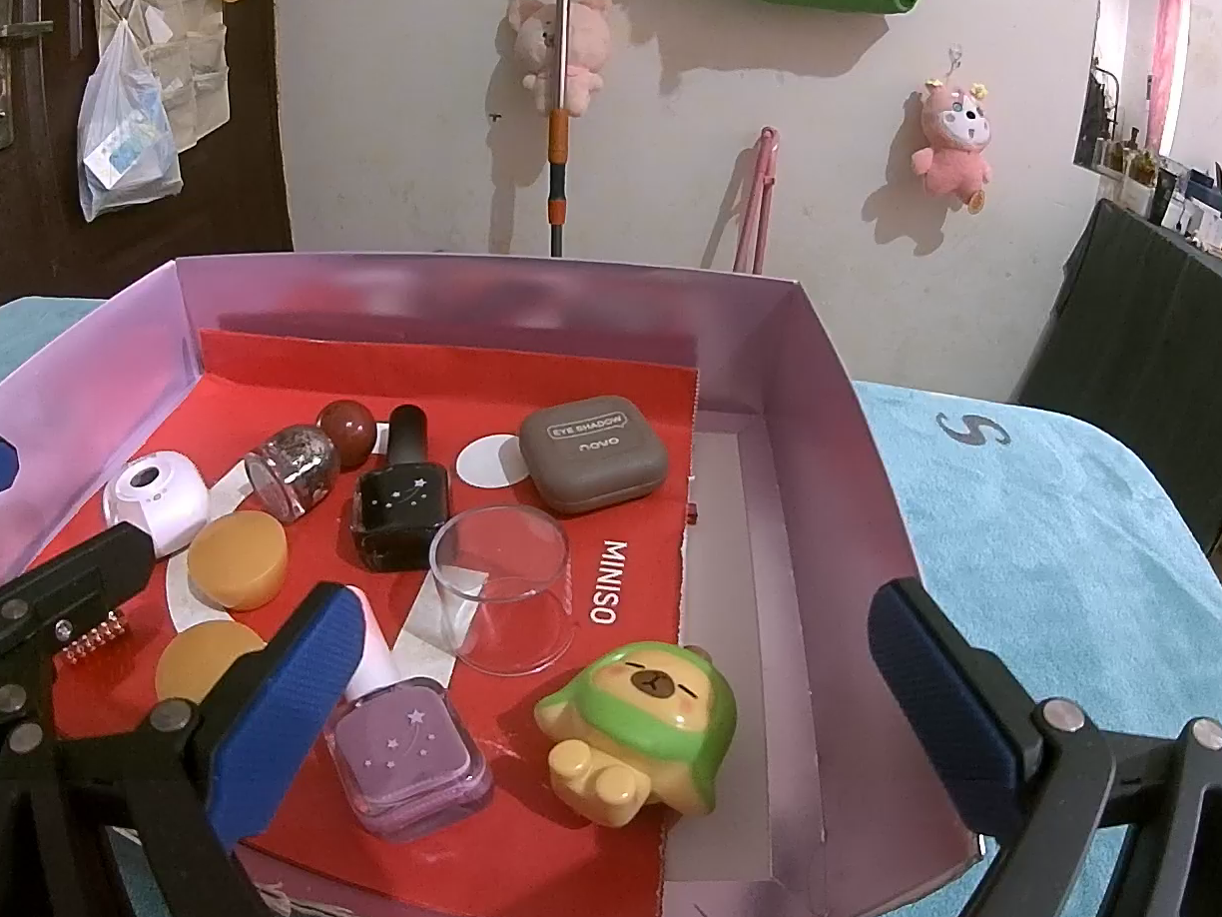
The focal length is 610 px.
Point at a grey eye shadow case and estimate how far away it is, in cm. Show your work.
Position in the image: (592, 455)
Edge pixels: (529, 470), (655, 435)
Size in the image = sqrt((655 - 529)^2 + (470 - 435)^2) = 131 px
Physical size: about 4.7 cm
Depth = focal length * physical size / size in the image = 610 * 4.7 / 131 = 21.9 cm
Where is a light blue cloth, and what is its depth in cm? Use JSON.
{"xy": [1052, 548], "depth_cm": 20.6}
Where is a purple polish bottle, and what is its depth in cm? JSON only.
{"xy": [414, 774], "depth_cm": 11.7}
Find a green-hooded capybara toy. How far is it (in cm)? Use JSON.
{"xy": [642, 729], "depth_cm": 11.6}
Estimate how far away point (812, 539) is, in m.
0.185
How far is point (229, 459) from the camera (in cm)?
22.9
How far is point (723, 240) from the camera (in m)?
1.182
